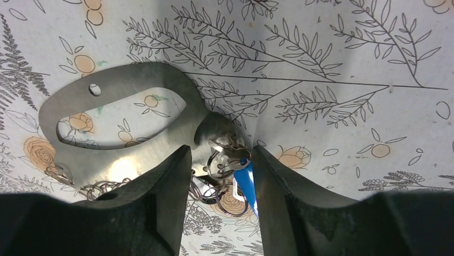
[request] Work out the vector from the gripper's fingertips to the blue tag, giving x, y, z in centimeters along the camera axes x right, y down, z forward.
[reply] 1.3, 1.5, 0.2
